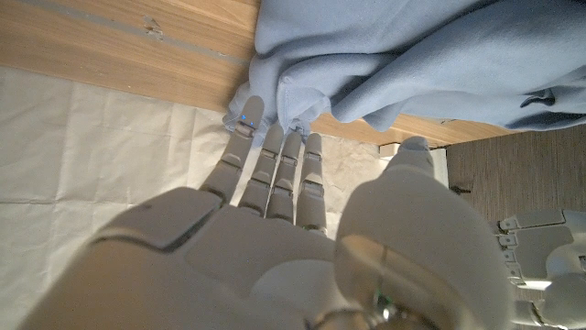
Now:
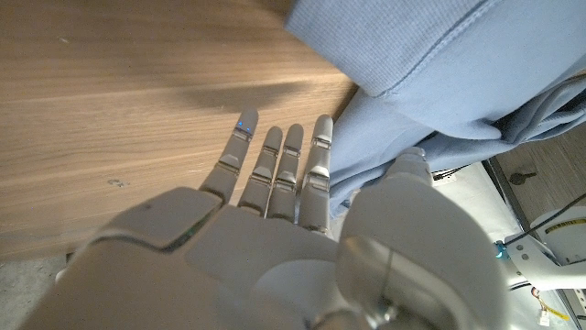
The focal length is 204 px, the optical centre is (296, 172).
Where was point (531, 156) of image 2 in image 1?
[474, 176]
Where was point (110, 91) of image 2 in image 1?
out of view
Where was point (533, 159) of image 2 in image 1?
[474, 179]
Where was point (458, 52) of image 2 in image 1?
out of view
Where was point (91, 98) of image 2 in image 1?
out of view
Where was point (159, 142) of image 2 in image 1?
out of view
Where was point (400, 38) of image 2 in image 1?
out of view
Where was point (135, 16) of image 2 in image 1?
out of view
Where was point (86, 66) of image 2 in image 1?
out of view
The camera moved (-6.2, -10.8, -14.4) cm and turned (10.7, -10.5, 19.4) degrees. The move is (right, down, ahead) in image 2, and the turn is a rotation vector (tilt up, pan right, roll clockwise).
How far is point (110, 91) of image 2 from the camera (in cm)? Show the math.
Same point in image 1: out of view, so can't triangulate
Estimated depth ≈ 14.3 cm
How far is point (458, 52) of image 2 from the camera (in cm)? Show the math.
Same point in image 1: out of view, so can't triangulate
Estimated depth ≈ 12.4 cm
